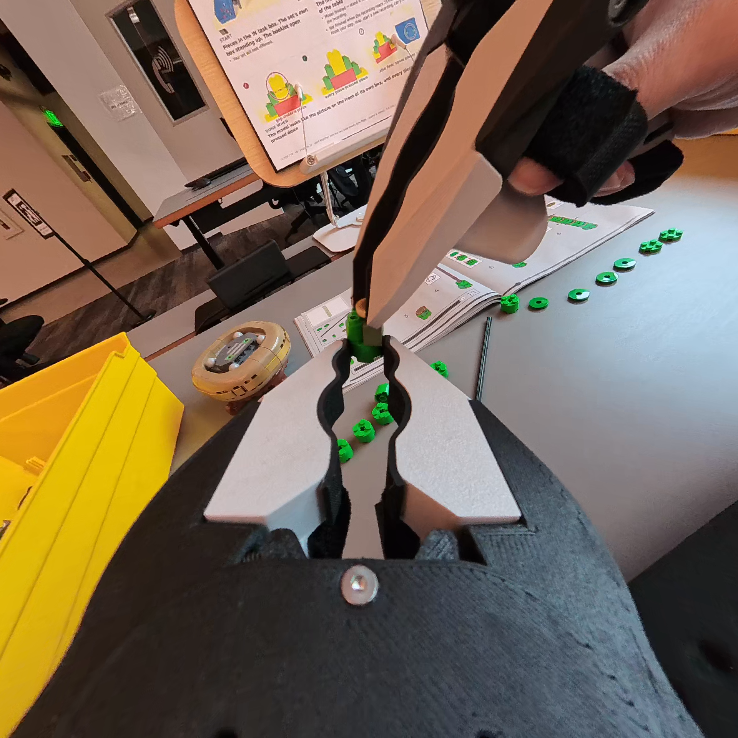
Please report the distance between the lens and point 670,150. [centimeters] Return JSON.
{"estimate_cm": 13.0}
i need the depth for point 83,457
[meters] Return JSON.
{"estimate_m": 0.212}
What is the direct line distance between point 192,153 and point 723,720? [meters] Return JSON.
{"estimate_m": 4.741}
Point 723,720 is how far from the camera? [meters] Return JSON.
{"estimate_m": 0.101}
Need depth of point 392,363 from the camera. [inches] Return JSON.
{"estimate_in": 4.7}
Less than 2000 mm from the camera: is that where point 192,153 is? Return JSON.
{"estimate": false}
